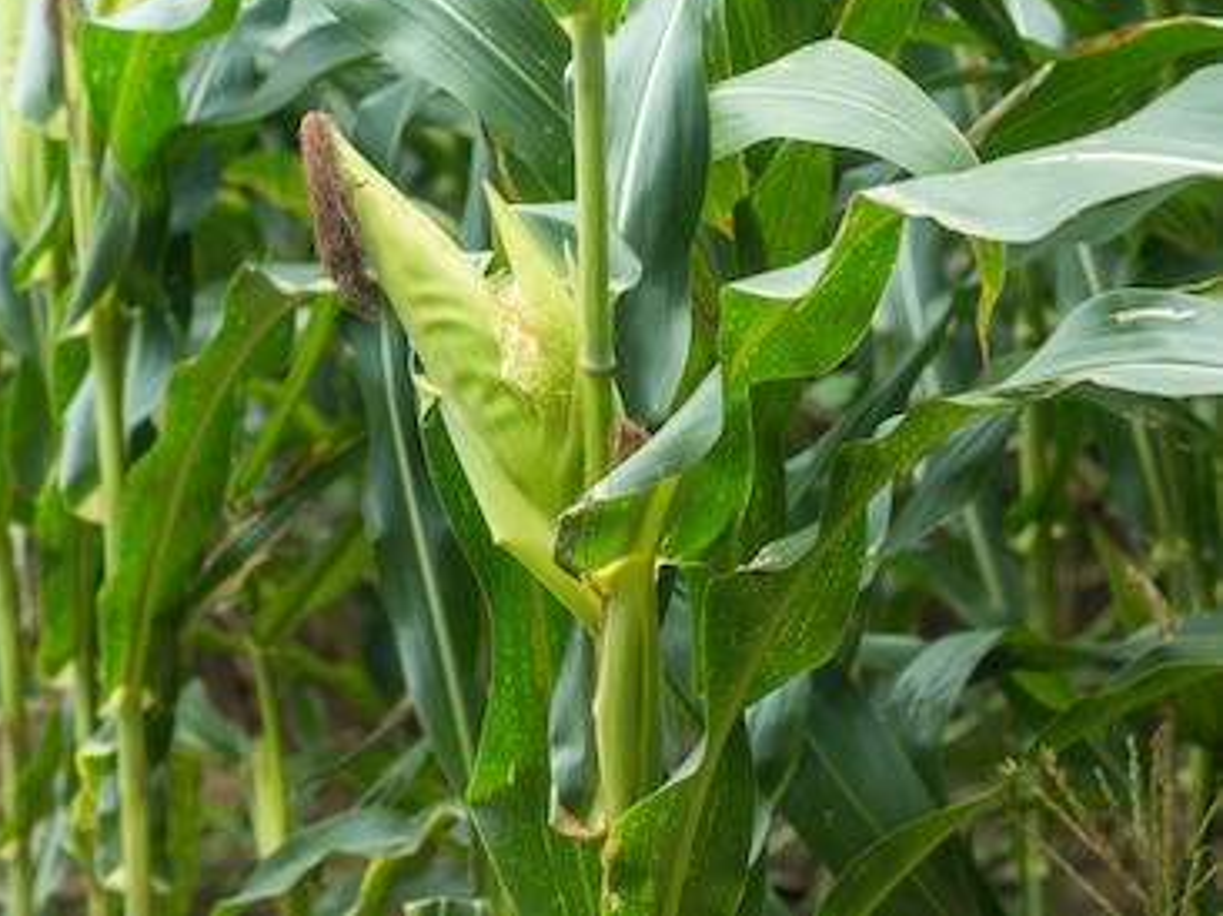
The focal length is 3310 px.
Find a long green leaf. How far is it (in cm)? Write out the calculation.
Position in the image: (419, 559)
Endpoints: (369, 322), (462, 790)
Size in the image = √((462 − 369)² + (790 − 322)²) = 477 px
True size ≈ 24.2 cm
Depth = focal length × true size / size in the image = 3310 × 24.2 / 477 = 167.9 cm
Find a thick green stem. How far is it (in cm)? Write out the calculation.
Position in the image: (596, 442)
Endpoints: (583, 21), (629, 804)
Size in the image = √((629 − 583)² + (804 − 21)²) = 784 px
True size ≈ 33.7 cm
Depth = focal length × true size / size in the image = 3310 × 33.7 / 784 = 142.3 cm
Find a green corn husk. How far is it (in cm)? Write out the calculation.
Position in the image: (462, 342)
Endpoints: (322, 115), (596, 616)
Size in the image = √((596 − 322)² + (616 − 115)²) = 571 px
True size ≈ 24.4 cm
Depth = focal length × true size / size in the image = 3310 × 24.4 / 571 = 141.4 cm
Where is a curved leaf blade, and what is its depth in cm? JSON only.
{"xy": [439, 18], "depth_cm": 145.8}
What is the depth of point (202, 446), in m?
1.754
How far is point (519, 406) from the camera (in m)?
1.407
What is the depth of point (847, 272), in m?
1.354
